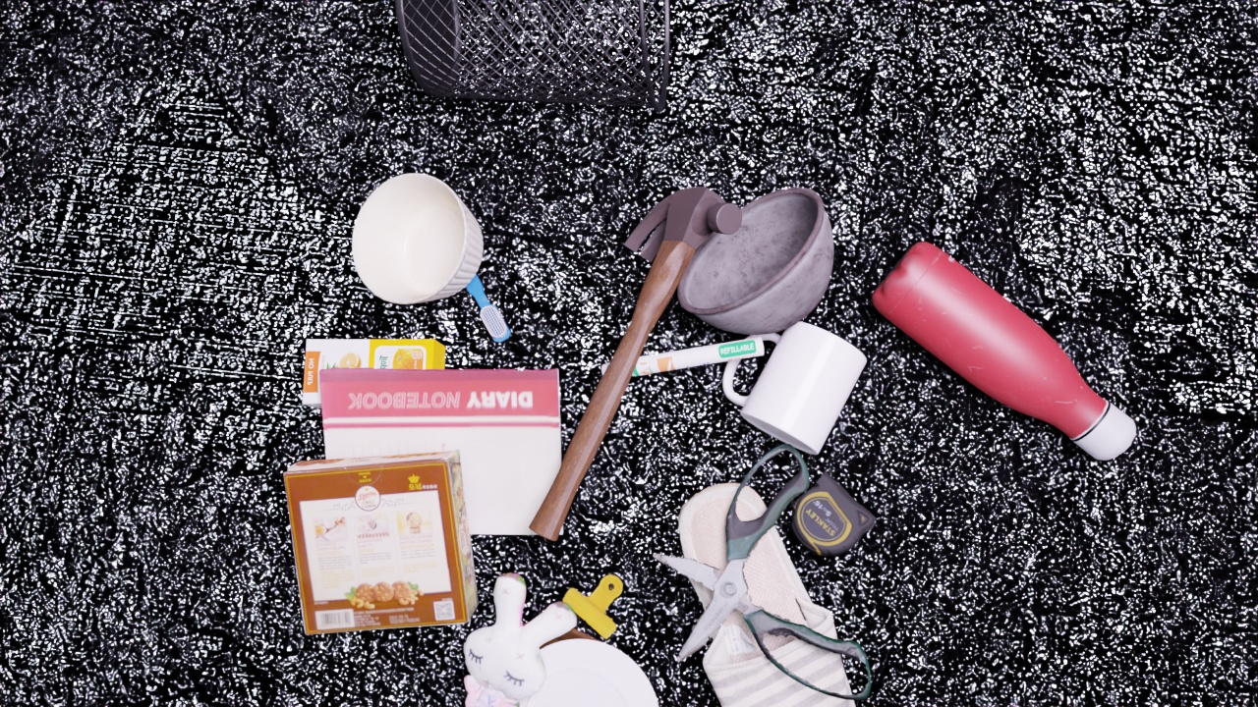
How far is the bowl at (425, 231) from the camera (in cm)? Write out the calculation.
Edge pixels: (351, 239), (483, 239)
Physical span parallel to the image plane ≈ 11.8 cm
Span in the image = 483 - 351 = 132 px
Focal length ≈ 900 px
Depth = focal length × physical span / span in the image = 900 × 11.8 / 132 = 80.5 cm
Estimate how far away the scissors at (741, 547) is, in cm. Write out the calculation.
Edge pixels: (779, 444), (860, 701)
Physical span parallel to the image plane ≈ 22.1 cm
Span in the image = √((860 - 779)² + (701 - 444)²) = 269 px
Depth = focal length × physical span / span in the image = 900 × 22.1 / 269 = 73.9 cm
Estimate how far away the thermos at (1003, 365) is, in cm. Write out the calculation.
Edge pixels: (892, 269), (1129, 448)
Physical span parallel to the image plane ≈ 25.2 cm
Span in the image = √((1129 - 892)² + (448 - 269)²) = 297 px
Depth = focal length × physical span / span in the image = 900 × 25.2 / 297 = 76.4 cm
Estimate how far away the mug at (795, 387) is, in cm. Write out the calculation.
Edge pixels: (831, 332), (774, 437)
Physical span parallel to the image plane ≈ 10.3 cm
Span in the image = √((831 - 774)² + (437 - 332)²) = 119 px
Depth = focal length × physical span / span in the image = 900 × 10.3 / 119 = 77.9 cm
